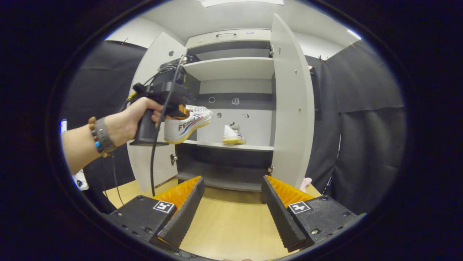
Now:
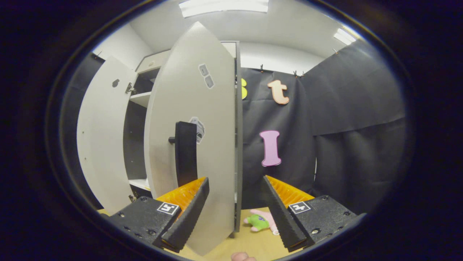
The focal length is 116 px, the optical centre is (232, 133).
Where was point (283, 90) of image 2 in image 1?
[311, 71]
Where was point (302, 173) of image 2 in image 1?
[328, 147]
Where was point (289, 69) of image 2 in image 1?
[314, 53]
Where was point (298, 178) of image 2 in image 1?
[324, 152]
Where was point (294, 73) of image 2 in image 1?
[319, 57]
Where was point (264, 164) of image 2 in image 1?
hidden
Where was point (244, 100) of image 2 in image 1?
hidden
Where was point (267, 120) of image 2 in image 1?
hidden
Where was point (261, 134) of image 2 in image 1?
hidden
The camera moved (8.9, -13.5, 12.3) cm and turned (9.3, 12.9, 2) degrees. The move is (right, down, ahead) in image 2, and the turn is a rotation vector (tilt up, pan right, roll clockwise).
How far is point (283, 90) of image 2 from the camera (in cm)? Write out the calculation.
Same point in image 1: (311, 71)
Lens distortion: too large to triangulate
Estimated depth: about 99.7 cm
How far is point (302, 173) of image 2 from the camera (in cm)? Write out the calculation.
Same point in image 1: (328, 147)
Lens distortion: too large to triangulate
Estimated depth: about 85.0 cm
